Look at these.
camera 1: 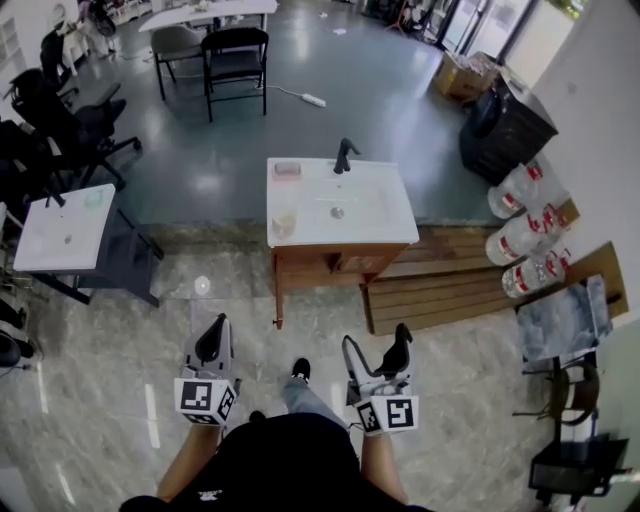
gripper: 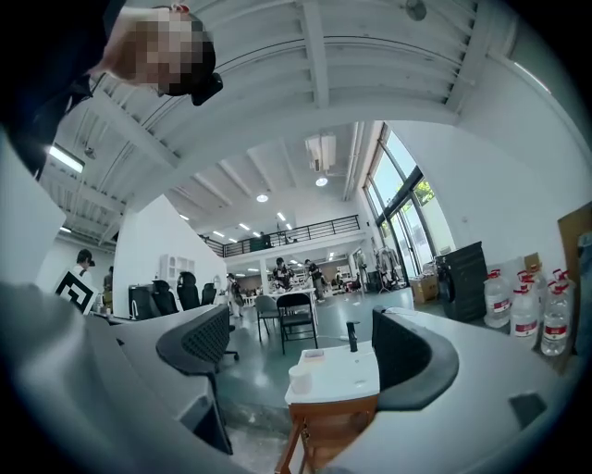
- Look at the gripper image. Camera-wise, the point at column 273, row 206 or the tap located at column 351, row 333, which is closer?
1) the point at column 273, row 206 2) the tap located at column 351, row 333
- 2
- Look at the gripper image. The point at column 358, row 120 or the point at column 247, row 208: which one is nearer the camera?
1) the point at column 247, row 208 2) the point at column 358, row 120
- 2
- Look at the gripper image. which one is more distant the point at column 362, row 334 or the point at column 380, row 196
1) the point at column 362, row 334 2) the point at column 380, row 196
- 2
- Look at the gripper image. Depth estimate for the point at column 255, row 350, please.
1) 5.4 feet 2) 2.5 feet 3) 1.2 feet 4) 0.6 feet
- 1
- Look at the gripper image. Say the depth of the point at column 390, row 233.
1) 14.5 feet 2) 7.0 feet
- 1
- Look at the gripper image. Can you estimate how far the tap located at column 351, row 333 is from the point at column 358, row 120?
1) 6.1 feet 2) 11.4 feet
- 1
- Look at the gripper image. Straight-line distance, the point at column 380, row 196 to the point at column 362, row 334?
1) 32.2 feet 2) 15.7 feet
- 2
